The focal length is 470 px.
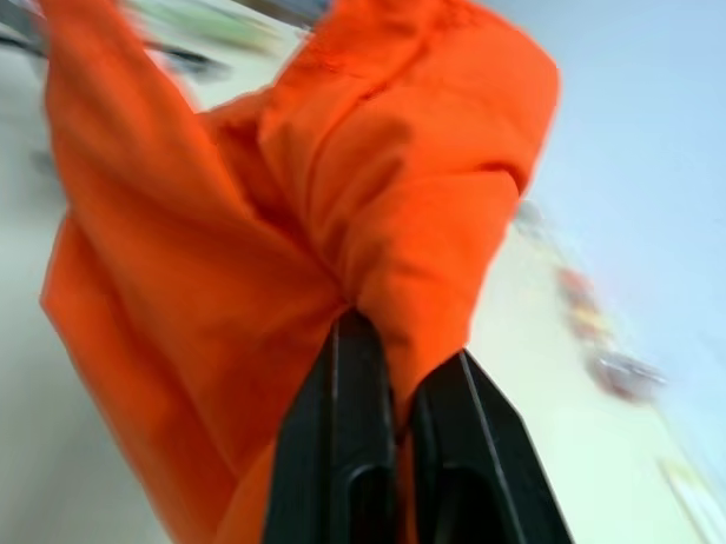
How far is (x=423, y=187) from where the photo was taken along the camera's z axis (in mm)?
81

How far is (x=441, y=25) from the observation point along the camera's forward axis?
0.375 ft

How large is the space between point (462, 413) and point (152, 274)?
0.303 ft

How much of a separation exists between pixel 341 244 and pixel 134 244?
0.225ft

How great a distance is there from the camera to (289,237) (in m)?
0.11

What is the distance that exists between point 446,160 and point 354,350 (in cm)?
4.1

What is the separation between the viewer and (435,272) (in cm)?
7.2

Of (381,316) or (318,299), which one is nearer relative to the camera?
(381,316)

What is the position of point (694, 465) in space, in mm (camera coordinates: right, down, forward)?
(392, 229, 541)

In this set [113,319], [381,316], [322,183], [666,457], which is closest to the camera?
[381,316]

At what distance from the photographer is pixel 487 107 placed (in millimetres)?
100

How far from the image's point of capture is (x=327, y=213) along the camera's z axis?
0.09 m

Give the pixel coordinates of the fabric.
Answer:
[286,205]

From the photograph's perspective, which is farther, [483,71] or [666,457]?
[666,457]

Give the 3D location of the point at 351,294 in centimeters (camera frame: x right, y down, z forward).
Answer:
(-0.2, 0.4, 8.4)

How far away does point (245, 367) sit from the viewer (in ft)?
0.35

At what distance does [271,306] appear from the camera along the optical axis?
107 millimetres

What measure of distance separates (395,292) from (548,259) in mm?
727
